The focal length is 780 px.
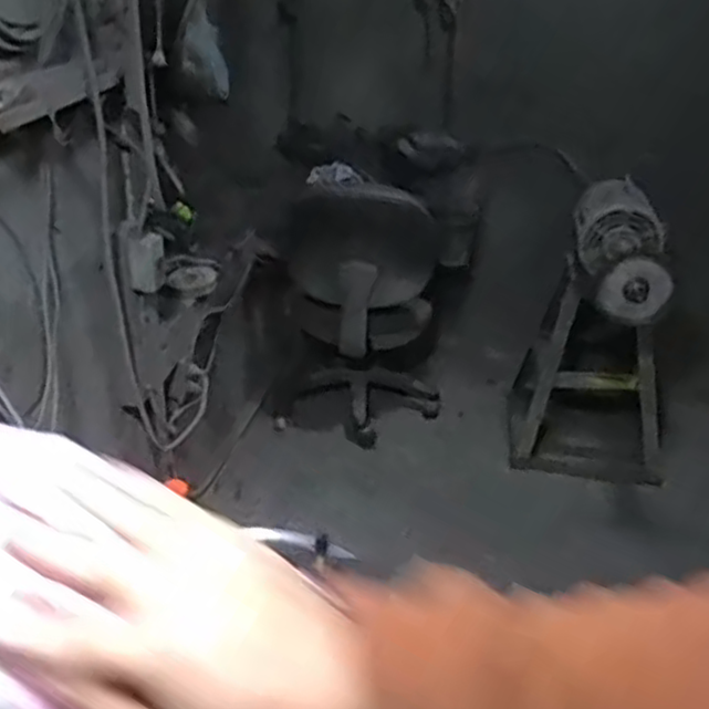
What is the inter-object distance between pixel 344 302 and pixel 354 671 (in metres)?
1.67

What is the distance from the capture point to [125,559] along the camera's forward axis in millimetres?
293

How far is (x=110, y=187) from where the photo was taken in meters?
1.25

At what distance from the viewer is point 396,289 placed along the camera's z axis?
1.93 m

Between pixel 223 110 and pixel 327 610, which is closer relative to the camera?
pixel 327 610

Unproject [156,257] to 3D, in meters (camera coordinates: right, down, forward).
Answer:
(-0.333, -0.162, 1.297)

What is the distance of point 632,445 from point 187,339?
112.3 centimetres

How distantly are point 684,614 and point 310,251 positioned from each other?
1.64 meters

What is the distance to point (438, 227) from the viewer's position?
183.7cm

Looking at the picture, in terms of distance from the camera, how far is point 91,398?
4.396 ft

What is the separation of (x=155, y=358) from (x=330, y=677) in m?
1.24

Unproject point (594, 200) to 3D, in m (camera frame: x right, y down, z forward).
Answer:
(0.512, -0.329, 1.729)

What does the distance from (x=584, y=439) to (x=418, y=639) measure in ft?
5.85

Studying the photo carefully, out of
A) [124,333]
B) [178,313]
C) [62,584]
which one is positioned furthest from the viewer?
[178,313]

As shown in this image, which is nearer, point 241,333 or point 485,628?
point 485,628

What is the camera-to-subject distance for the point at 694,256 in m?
1.63

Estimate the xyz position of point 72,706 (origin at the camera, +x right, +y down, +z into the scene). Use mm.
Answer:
(-104, 129, 277)

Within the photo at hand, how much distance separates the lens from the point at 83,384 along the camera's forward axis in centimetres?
132.0

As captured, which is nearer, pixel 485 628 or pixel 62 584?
pixel 62 584

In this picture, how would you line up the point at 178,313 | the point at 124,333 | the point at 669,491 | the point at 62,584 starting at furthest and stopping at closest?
1. the point at 669,491
2. the point at 178,313
3. the point at 124,333
4. the point at 62,584

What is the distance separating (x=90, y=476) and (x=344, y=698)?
0.437 feet

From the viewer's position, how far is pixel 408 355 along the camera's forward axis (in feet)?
6.54

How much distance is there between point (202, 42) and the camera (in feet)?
6.20
